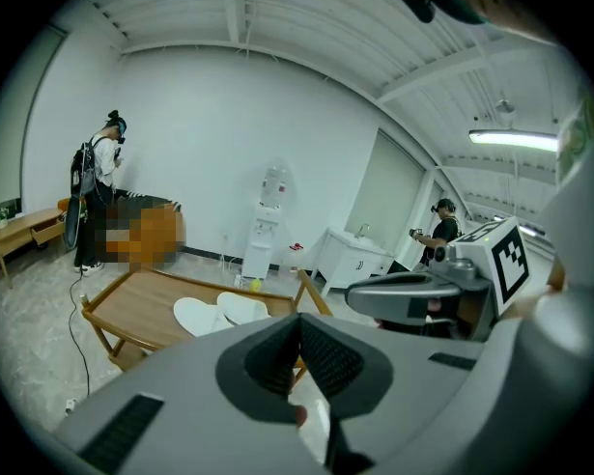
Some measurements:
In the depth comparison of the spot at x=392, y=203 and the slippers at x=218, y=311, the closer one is the slippers at x=218, y=311.
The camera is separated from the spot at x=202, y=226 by 1.6 meters.
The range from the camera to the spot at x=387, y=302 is 0.1 meters.
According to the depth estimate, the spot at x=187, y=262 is 1.5 meters from the camera.
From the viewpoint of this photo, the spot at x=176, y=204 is 1.4 meters away.
